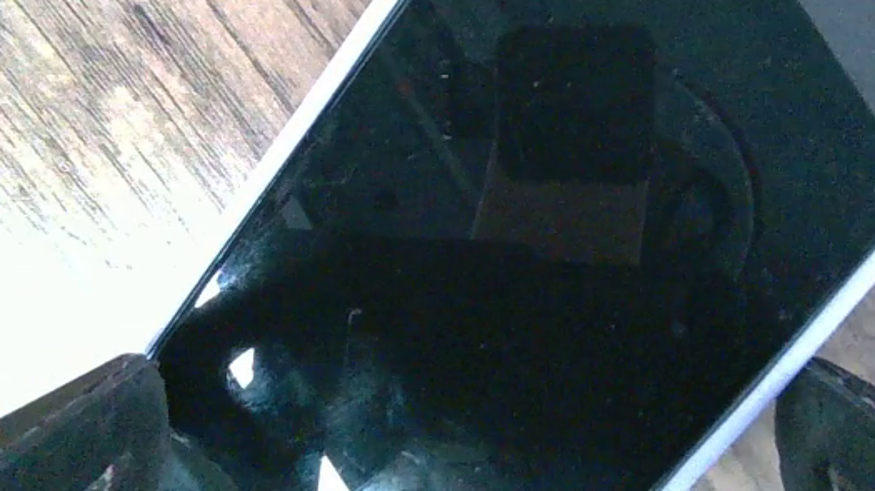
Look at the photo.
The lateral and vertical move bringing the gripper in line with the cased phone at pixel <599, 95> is 18 millimeters right and 41 millimeters up.
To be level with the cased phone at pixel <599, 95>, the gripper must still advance 16 millimeters.
